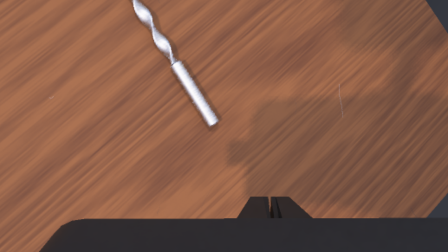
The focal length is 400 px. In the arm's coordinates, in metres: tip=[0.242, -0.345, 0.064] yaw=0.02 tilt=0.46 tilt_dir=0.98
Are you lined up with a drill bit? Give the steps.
Drill bit: at (168, 53)
Going straight down, the gripper lands at: (214, 191)
Offset right in the picture: about -0.028 m
Offset up in the picture: about 0.082 m
Picture right, in the arm's axes = (cos(yaw), sin(yaw)) = (cos(0.02), sin(0.02)) = (1.000, 0.020)
Picture up, in the arm's axes = (-sin(yaw), cos(yaw)) = (-0.020, 1.000)
Move = offset right * picture right + offset up * picture up = -0.028 * (1.000, 0.020) + 0.082 * (-0.020, 1.000) = (-0.030, 0.081) m
New position = tip + move = (0.242, -0.345) + (-0.030, 0.081) = (0.212, -0.264) m
Length of the move = sqrt((-0.030)^2 + 0.081^2) = 0.086 m
Lined up (within 0.02 m)? 0.086 >= 0.02, so no
